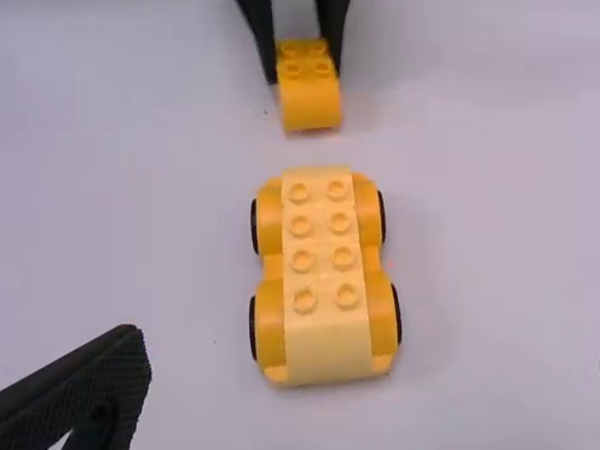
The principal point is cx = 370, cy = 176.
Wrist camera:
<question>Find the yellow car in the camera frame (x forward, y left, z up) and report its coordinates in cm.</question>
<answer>(17.7, 1.7, -5.3)</answer>
